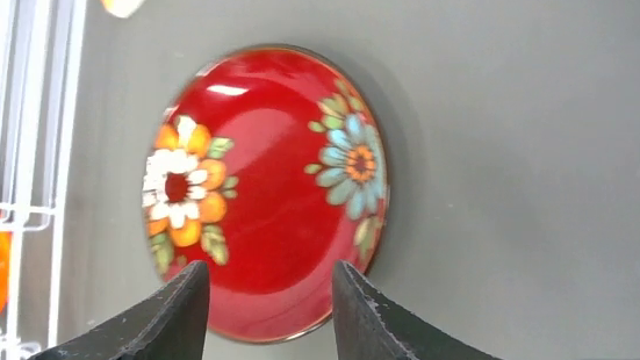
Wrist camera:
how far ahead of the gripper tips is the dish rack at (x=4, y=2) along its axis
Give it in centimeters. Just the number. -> 34.3
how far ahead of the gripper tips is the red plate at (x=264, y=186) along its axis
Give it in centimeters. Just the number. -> 8.9
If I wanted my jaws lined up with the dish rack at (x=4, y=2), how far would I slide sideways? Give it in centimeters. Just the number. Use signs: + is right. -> -25.8
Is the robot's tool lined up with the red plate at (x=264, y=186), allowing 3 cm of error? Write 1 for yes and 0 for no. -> 0
